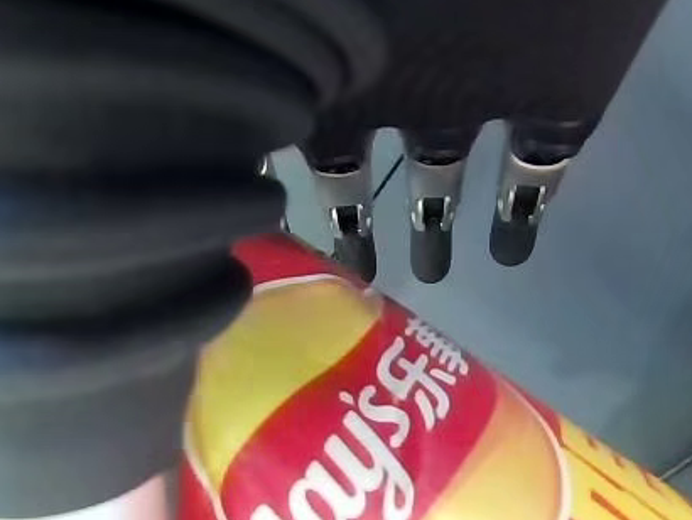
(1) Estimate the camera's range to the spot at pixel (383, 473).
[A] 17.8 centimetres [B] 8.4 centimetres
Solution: [B] 8.4 centimetres
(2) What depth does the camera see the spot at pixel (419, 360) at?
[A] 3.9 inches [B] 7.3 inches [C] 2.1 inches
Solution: [A] 3.9 inches
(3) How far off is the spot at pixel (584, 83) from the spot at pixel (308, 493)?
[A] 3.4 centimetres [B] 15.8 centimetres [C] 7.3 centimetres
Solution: [C] 7.3 centimetres
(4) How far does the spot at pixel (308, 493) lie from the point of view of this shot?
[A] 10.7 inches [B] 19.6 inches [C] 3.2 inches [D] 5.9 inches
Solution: [C] 3.2 inches
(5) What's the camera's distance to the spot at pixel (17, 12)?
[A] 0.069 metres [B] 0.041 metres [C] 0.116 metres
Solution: [B] 0.041 metres
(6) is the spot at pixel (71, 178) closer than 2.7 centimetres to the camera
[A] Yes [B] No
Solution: [B] No
